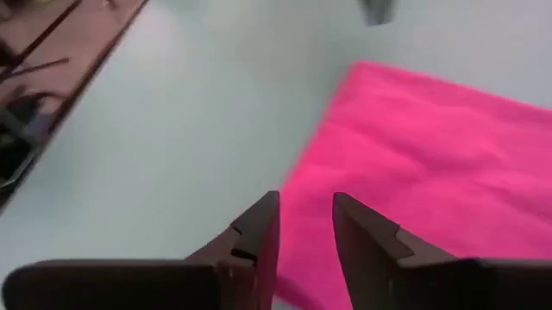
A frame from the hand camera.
approach-axis distance from fingertips to the cloth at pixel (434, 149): 4.4 inches.
fingertip-to-cloth lateral offset: Right 4.4 inches.
